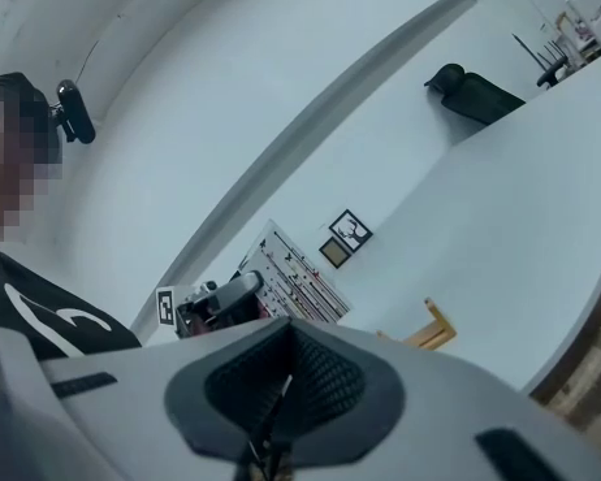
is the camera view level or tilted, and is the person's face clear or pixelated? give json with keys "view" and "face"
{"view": "tilted", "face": "pixelated"}
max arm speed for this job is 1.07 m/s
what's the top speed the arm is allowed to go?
1.07 m/s
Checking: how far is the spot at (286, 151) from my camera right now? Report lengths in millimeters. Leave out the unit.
1076
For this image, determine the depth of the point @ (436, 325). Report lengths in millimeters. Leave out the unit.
241
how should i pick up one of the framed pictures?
gently, by the frame edges
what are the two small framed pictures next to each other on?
they're on the white wall.
